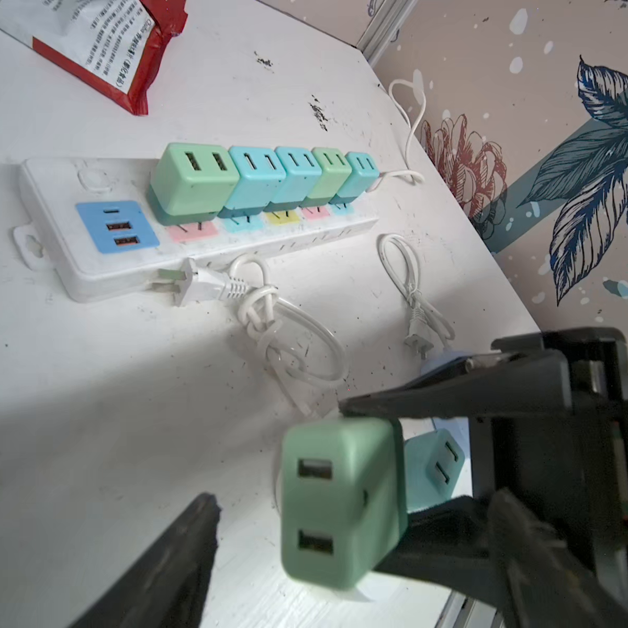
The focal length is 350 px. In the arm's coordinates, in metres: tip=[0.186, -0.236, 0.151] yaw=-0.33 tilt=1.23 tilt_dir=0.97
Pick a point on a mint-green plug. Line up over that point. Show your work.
Mint-green plug: pixel (340, 500)
Going straight down, the gripper lands at: (326, 517)
Offset right in the image ~ 0.002 m
Offset up in the image ~ 0.004 m
Image right, in the arm's axes = (cos(yaw), sin(yaw)) = (cos(-0.33), sin(-0.33)) = (0.946, -0.324)
Image up, in the arm's axes = (-sin(yaw), cos(yaw)) = (0.324, 0.946)
Move = offset right * image right + offset up * image up = 0.002 * (0.946, -0.324) + 0.004 * (0.324, 0.946) = (0.003, 0.003) m
Goal = tip + move = (0.186, -0.236) + (0.003, 0.003) = (0.189, -0.233) m
Distance to move = sqrt(0.003**2 + 0.003**2) = 0.004 m
Lined up before the move (within 0.02 m)? 0.004 < 0.02, so yes
